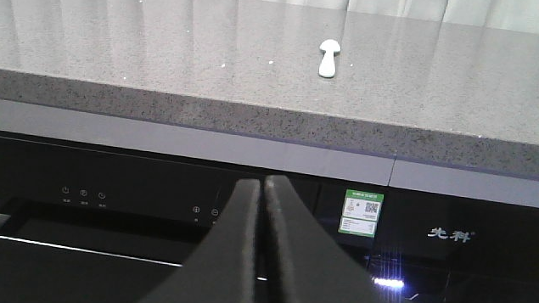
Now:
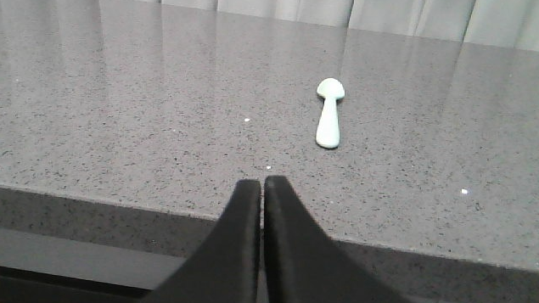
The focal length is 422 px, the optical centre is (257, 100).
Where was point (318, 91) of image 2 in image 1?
[321, 47]
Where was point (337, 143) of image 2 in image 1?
[333, 75]
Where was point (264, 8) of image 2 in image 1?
out of view
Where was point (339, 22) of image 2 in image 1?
[340, 6]
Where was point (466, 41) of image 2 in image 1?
[444, 21]
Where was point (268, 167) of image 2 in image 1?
[288, 84]
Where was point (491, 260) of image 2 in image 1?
[423, 126]
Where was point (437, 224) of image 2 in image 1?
[393, 111]
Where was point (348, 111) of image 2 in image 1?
[342, 60]
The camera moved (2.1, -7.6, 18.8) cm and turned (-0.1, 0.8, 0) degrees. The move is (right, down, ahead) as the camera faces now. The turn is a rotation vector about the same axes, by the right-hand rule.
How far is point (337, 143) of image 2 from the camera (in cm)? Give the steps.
Match in image 1: (333, 75)
Lens distortion: small
Without the rotation = (333, 75) rotated by (0.1, -0.8, 0) degrees = (327, 74)
Disparity in y = 74 - 143 = -69 px
Pixels from centre = 74 - 100 = -26 px
Depth = (focal length × move down - pixels from centre × move ahead) / disparity = (422 × (-7.6) - (-26) × 18.8) / (-69) = (-3207.2 - (-488.8)) / (-69) = -2718.4 / (-69) = 39.4 cm
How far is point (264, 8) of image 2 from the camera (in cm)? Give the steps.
Match in image 1: out of view, so can't triangulate
Depth by eye ≈ 88.0 cm
